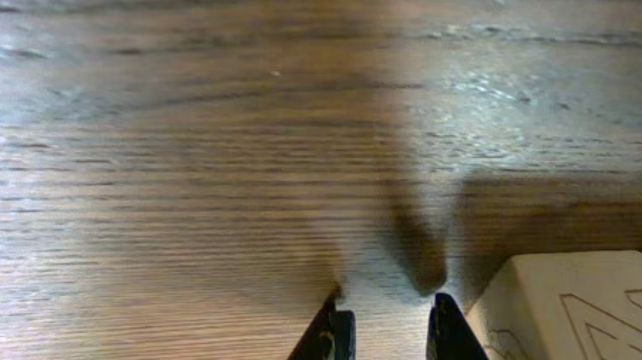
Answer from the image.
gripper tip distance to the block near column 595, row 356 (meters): 0.043
